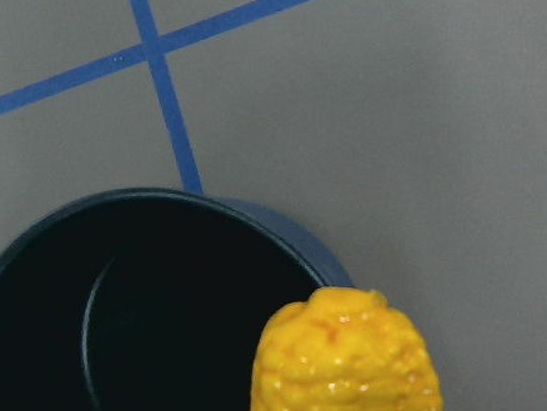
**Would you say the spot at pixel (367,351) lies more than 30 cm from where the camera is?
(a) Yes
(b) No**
(b)

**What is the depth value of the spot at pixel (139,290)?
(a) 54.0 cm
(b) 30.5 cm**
(b)

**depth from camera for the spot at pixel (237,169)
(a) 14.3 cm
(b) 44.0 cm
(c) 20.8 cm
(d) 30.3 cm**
(d)

